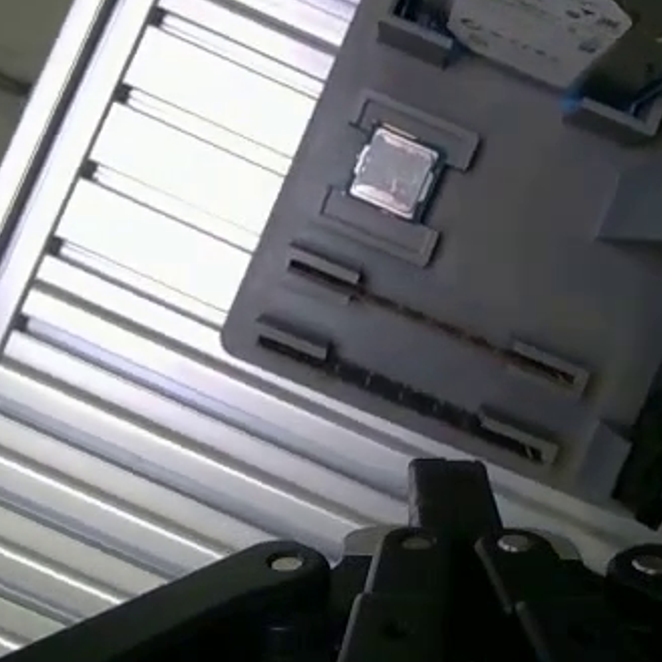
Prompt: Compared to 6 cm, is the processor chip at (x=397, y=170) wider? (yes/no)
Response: no

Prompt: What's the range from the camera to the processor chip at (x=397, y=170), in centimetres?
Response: 35.6 cm, roughly.

